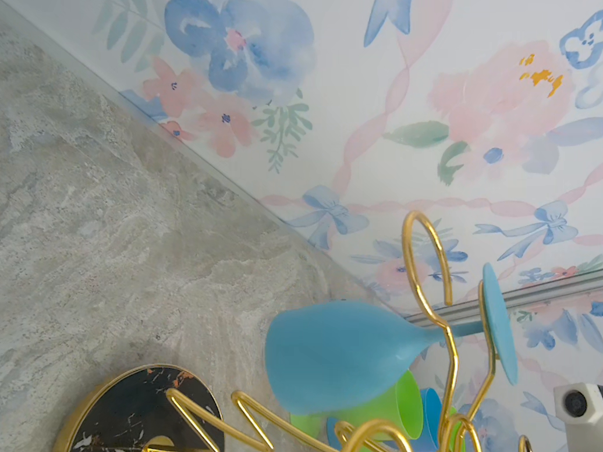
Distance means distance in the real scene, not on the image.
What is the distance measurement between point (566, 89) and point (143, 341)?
560 millimetres

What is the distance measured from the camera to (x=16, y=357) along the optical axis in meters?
0.307

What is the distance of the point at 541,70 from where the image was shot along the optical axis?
46.4cm

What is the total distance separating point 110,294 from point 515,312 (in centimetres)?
89.2

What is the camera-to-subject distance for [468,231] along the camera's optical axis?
28.54 inches

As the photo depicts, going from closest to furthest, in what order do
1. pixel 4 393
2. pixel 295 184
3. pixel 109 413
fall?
pixel 4 393 < pixel 109 413 < pixel 295 184

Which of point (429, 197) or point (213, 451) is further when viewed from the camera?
point (429, 197)

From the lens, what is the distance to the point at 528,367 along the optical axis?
835mm

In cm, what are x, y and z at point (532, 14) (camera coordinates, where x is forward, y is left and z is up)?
(41.7, -24.2, 20.2)

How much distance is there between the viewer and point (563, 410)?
1.040ft

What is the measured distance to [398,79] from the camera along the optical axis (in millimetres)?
480

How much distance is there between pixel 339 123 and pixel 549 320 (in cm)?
70.3

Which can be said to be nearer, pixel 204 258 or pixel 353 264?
pixel 204 258

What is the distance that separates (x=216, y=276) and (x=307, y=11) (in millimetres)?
295

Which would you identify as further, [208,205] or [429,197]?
[429,197]

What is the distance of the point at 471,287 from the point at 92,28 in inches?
33.07

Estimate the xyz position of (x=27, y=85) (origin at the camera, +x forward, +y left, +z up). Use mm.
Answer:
(393, 245, 115)

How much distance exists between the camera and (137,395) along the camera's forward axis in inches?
13.72

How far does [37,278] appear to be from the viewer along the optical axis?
339 millimetres

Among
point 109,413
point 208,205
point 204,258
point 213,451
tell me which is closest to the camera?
point 109,413

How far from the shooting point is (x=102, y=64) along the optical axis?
0.468 metres

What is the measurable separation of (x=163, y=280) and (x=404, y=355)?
0.273 metres

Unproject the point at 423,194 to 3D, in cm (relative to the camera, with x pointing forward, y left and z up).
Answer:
(64.2, -20.3, 4.6)
